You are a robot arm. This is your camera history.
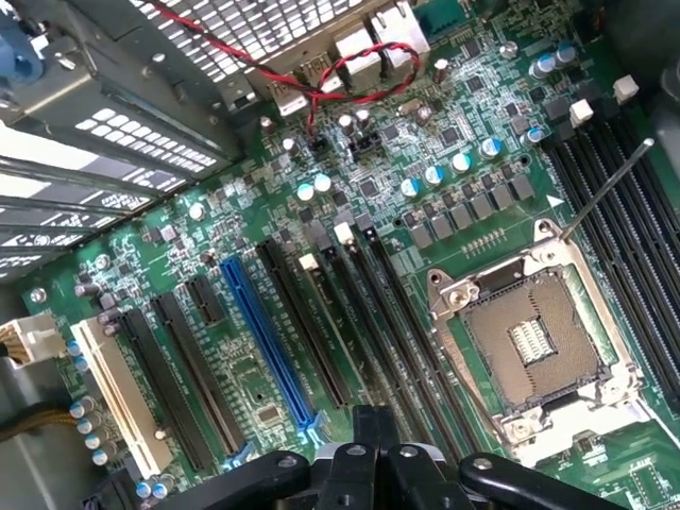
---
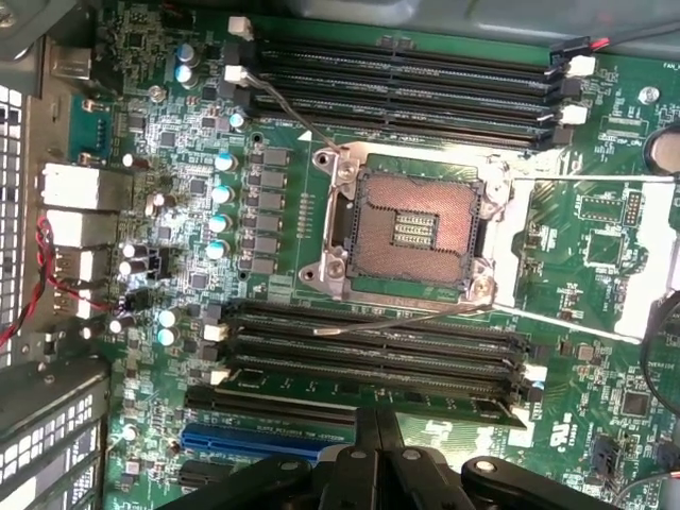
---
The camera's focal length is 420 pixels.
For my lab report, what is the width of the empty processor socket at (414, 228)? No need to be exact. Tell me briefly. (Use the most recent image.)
Best guess: 6 centimetres.
